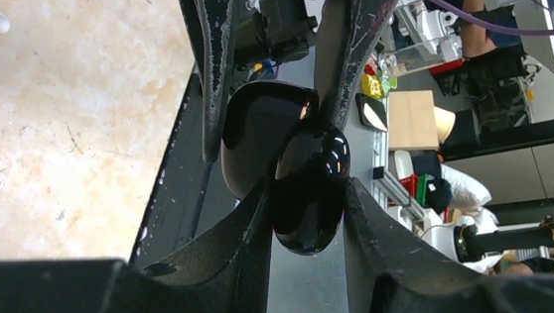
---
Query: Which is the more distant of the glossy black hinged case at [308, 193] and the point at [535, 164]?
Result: the point at [535, 164]
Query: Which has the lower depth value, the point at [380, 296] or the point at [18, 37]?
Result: the point at [380, 296]
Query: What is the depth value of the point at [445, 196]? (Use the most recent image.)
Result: roughly 299.0 centimeters
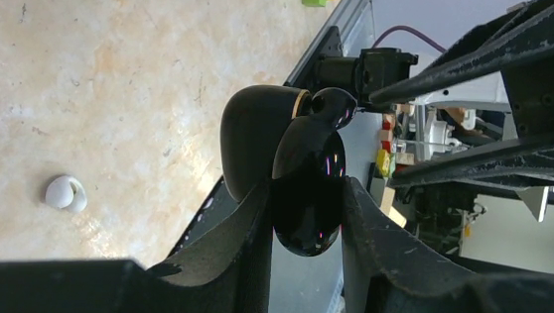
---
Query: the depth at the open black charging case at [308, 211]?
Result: roughly 13.0 centimeters
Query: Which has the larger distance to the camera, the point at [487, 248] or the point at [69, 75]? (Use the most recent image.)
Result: the point at [487, 248]
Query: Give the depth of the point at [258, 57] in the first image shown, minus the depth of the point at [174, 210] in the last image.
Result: 17.7 centimeters
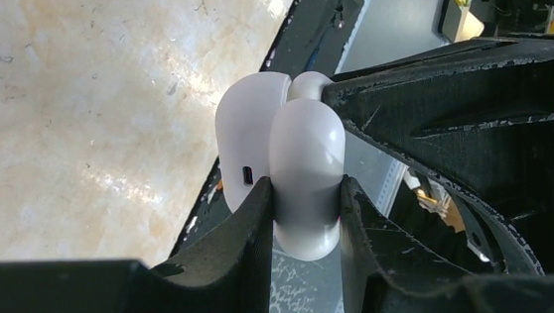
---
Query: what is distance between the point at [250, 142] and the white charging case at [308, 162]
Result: roughly 2.4 centimeters
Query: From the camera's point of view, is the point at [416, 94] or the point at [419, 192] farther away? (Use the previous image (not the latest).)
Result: the point at [419, 192]
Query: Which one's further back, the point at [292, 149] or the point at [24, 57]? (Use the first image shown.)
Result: the point at [24, 57]
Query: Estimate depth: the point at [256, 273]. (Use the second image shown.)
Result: roughly 9.0 centimeters
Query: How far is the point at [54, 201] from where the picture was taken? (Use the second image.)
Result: roughly 27.7 centimeters
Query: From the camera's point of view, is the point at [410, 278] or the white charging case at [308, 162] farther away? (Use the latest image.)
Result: the white charging case at [308, 162]
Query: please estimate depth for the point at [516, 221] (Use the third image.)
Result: roughly 15.9 centimeters
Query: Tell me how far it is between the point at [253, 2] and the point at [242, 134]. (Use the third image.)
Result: roughly 22.9 centimeters
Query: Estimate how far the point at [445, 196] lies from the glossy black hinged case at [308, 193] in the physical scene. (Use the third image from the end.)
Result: roughly 311.1 centimeters
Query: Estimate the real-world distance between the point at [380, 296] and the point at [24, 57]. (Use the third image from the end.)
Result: roughly 39.4 centimeters
